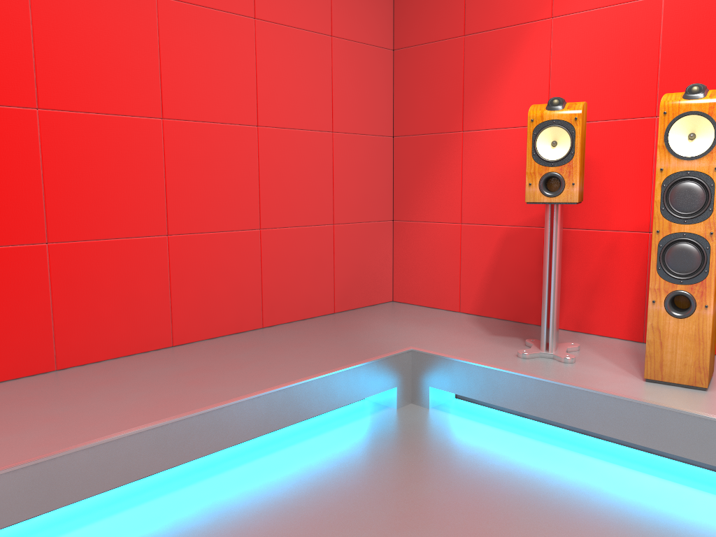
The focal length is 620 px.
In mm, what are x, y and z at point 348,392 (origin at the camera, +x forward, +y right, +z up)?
(2463, -37, -493)

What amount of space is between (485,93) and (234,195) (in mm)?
1409

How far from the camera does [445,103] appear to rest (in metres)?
3.42

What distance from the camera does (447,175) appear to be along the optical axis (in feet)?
11.4

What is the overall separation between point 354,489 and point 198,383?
27.5 inches

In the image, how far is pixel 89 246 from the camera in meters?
2.47

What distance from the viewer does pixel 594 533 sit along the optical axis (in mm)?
1728

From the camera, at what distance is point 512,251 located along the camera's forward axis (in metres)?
3.22

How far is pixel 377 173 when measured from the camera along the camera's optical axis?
3639 millimetres

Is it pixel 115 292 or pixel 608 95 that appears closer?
pixel 115 292

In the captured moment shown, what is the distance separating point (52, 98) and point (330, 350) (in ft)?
4.85

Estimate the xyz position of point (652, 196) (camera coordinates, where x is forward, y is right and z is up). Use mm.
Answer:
(2714, 1290, 314)

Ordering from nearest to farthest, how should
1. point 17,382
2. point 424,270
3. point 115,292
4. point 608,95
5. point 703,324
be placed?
point 703,324 → point 17,382 → point 115,292 → point 608,95 → point 424,270

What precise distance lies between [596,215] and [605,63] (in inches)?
26.8

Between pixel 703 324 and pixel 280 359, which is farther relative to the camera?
pixel 280 359

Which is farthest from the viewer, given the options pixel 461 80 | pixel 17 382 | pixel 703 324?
pixel 461 80

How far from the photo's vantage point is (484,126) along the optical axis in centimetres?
327

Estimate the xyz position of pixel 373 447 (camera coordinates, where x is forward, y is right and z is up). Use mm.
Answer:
(2304, 56, -664)

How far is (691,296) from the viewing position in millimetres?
2139

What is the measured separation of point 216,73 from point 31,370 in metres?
1.48

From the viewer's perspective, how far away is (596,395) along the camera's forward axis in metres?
2.16

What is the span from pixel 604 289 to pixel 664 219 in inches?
31.3

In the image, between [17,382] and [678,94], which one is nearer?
[678,94]
